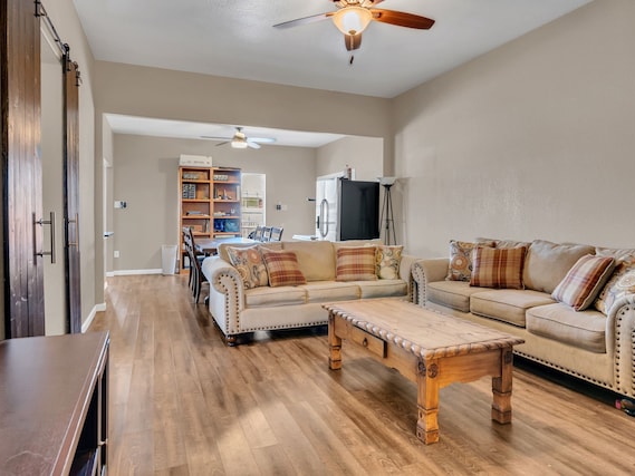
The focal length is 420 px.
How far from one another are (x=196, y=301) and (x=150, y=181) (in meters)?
3.83

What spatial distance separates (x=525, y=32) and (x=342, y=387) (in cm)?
382

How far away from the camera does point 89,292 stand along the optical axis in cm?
455

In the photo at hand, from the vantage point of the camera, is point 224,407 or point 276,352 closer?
point 224,407

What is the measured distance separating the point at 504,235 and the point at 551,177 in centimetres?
77

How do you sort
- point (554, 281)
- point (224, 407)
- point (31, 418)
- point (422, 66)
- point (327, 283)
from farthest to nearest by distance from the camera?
1. point (422, 66)
2. point (327, 283)
3. point (554, 281)
4. point (224, 407)
5. point (31, 418)

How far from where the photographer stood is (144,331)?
4131mm

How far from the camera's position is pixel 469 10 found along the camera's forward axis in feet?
11.9

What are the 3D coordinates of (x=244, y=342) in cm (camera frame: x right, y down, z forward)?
(-66, 96, 381)

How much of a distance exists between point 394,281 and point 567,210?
5.77 feet

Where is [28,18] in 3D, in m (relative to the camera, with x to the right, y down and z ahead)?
(-1.51, -1.15, 2.22)

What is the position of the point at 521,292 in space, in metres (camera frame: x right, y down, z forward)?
(1.72, 0.46, 3.47)

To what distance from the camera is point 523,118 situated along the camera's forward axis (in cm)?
418

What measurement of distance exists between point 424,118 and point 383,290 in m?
2.67

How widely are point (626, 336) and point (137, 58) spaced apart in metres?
5.27

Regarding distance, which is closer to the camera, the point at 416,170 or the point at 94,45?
the point at 94,45

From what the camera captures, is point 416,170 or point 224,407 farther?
point 416,170

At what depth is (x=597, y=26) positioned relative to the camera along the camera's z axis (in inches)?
137

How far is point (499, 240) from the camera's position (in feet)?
14.4

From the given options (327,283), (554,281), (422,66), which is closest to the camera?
(554,281)

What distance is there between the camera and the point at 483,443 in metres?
2.09

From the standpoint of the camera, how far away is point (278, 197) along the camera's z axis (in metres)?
9.28

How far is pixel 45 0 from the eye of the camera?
276 cm
